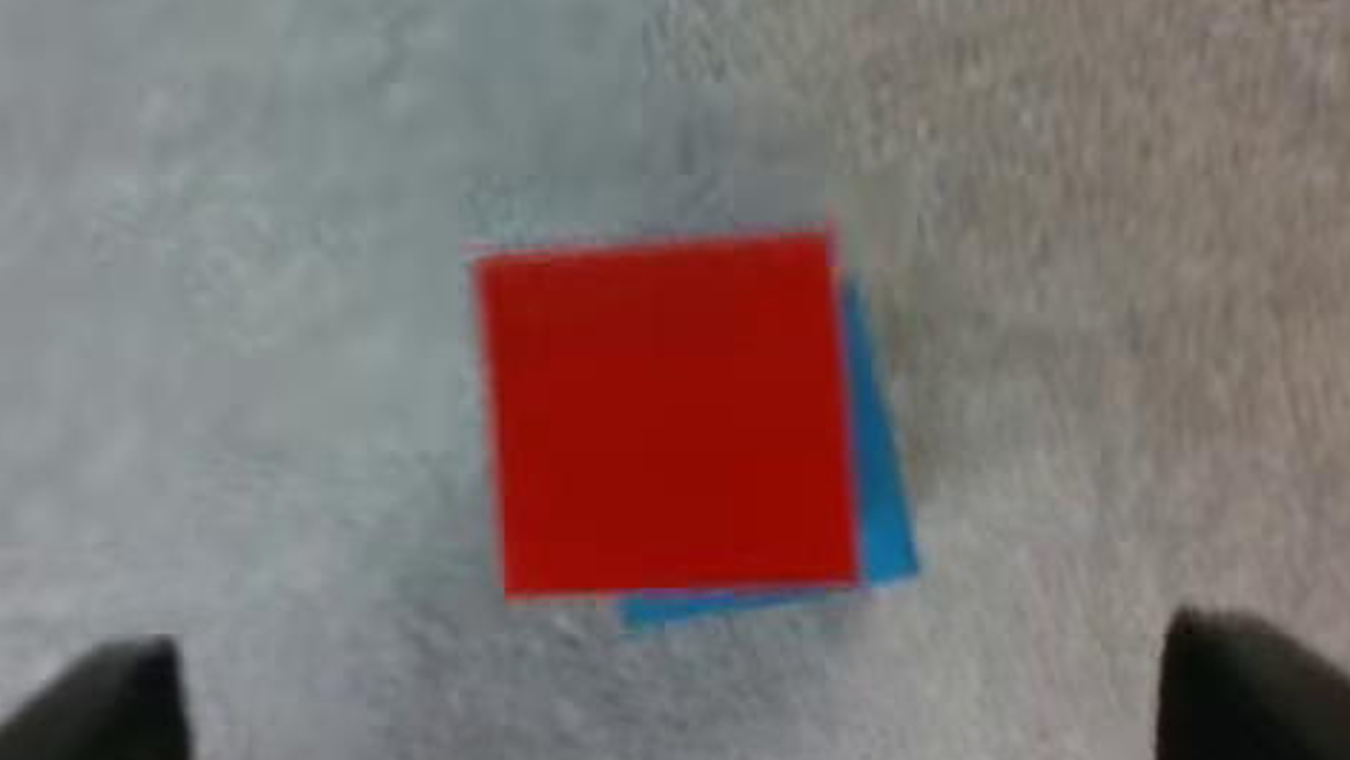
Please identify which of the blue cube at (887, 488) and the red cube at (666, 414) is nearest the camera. red cube
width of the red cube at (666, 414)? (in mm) 37
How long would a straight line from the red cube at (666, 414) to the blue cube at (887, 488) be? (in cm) 5
